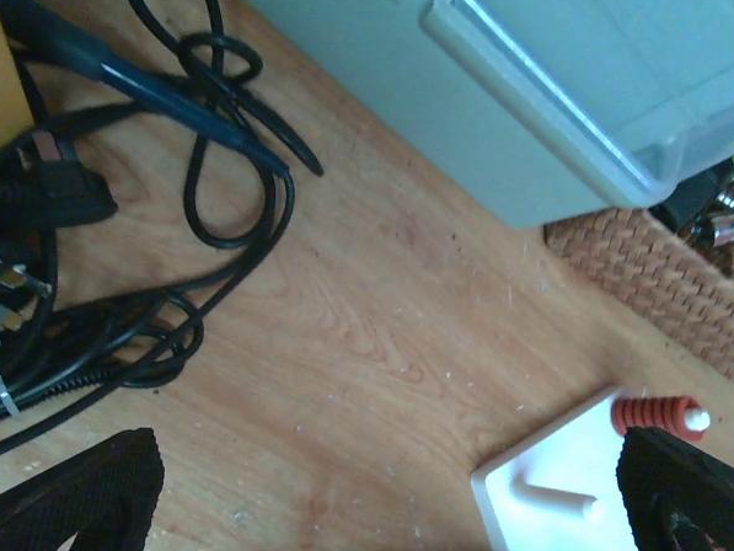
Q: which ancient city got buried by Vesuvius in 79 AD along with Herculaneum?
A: Pompeii
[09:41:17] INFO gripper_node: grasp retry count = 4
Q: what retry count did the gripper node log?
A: 4
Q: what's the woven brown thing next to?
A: It's next to the pale plastic box.
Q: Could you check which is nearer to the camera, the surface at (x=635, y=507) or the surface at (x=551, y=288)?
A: The closer one is the surface at (x=635, y=507).
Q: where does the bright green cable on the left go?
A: No green cable, they're black
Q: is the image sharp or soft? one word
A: Soft
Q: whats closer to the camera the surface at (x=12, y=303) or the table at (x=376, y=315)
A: It looks like the surface at (x=12, y=303) is nearer.
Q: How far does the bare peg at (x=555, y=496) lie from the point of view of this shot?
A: It's 10.4 inches away.
